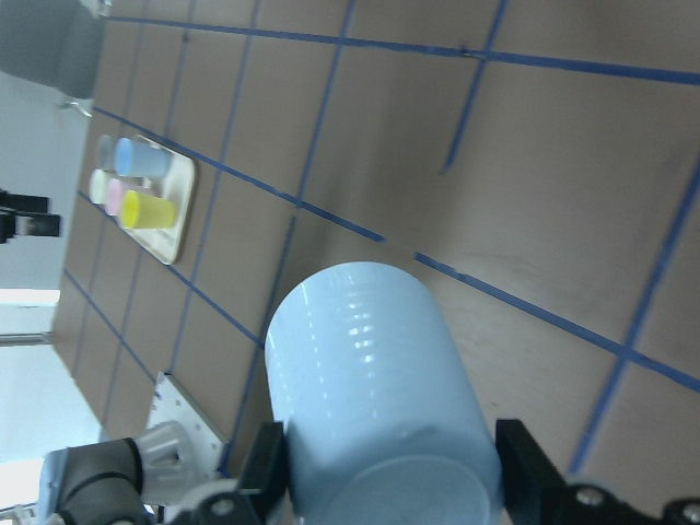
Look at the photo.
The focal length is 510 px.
Question: Compute the depth of the spot at pixel 457,90 in camera coordinates. Answer in a sentence.
Answer: The depth is 59.3 centimetres.

Question: If you measured from the camera, how much farther would the spot at pixel 179,374 be than the spot at pixel 247,415? Tell me briefly.
Answer: About 16.1 centimetres further away.

Question: Which is closest to the camera between the spot at pixel 381,196 and the spot at pixel 641,419? Answer in a sentence.
Answer: I'd say the spot at pixel 641,419.

Question: What depth would a depth sensor at the camera report for the spot at pixel 656,80? Answer in a sentence.
Answer: That's 45.0 centimetres.

